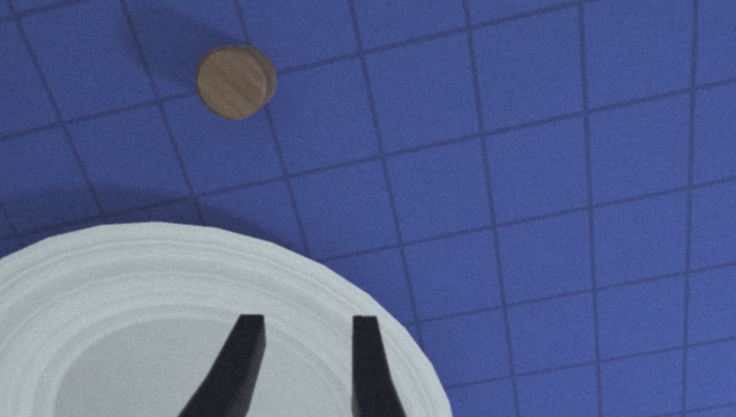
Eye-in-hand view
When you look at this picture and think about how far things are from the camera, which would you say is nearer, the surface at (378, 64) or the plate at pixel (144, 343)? The surface at (378, 64).
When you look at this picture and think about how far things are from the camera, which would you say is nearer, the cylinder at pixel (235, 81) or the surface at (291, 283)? The cylinder at pixel (235, 81).
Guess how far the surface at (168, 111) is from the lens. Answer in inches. 7.5 in.
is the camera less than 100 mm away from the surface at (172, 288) No.
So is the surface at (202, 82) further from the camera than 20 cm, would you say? No.
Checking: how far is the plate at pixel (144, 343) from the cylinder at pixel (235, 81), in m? 0.142 m.
